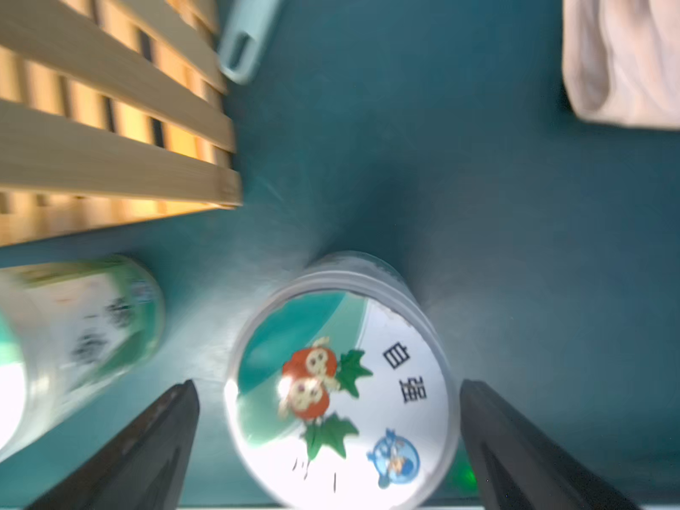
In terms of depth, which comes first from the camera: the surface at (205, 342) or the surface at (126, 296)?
The surface at (126, 296).

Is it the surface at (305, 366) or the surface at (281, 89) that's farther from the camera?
The surface at (281, 89).

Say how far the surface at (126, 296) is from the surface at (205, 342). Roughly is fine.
6 centimeters.

